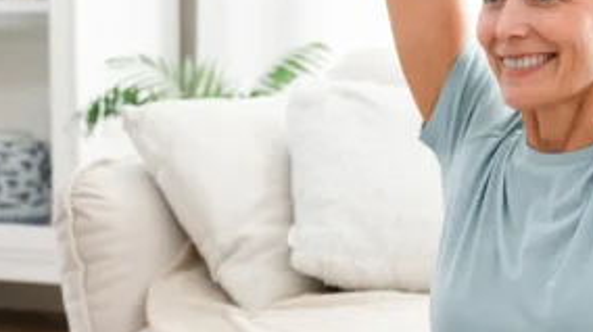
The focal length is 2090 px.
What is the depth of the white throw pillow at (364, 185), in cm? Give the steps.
Edges: (364, 81), (364, 290)
Physical size ≈ 33.1 cm
Apparent size = 290 − 81 = 209 px
Depth = focal length × physical size ÷ apparent size = 2090 × 33.1 ÷ 209 = 331.0 cm
